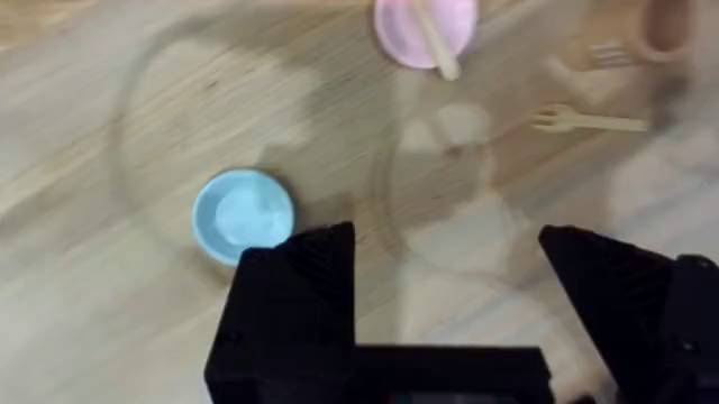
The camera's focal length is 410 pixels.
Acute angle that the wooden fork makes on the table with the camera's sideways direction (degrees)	0°
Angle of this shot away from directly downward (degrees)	17°
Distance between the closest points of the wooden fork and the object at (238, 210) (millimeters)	224 mm
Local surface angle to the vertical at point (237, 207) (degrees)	89°
